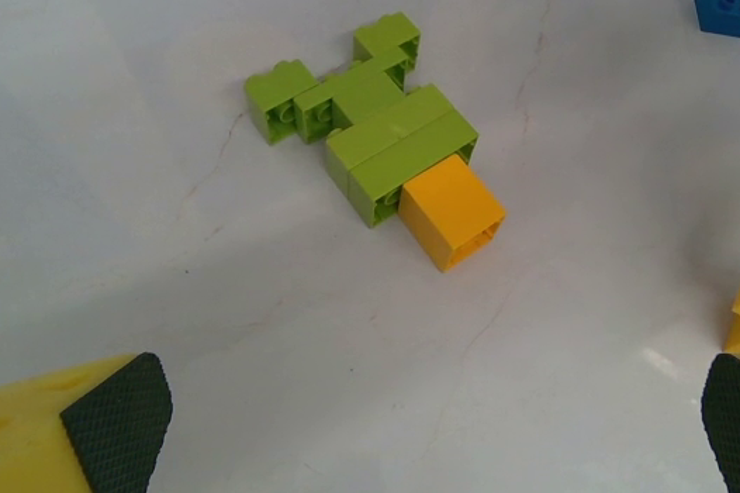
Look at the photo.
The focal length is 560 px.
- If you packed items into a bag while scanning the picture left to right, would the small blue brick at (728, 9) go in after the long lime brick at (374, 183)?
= yes
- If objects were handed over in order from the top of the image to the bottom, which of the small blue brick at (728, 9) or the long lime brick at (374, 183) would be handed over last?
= the long lime brick
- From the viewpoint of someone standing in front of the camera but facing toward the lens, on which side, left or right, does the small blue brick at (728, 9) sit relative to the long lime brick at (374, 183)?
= left
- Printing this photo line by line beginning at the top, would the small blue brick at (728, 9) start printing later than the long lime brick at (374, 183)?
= no
